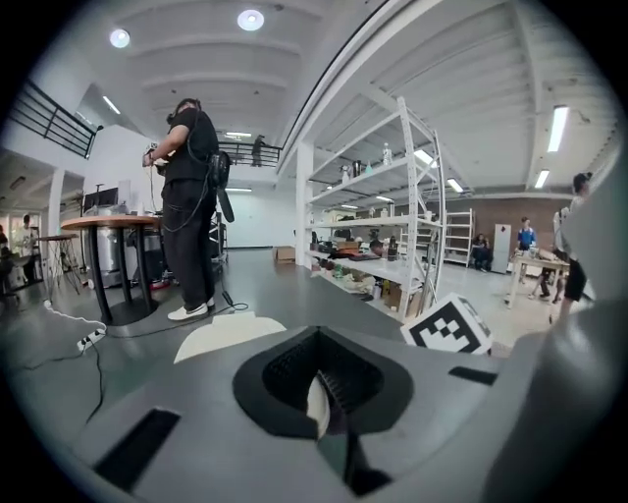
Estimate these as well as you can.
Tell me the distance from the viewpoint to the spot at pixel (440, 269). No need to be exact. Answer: About 1.2 m.
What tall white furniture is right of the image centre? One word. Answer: Shelf
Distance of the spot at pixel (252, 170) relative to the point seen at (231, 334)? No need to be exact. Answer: 5.2 m or so.
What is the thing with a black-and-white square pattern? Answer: It is a block with a printed fiducial marker on it.
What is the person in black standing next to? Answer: The person in black is standing next to a round wooden table.
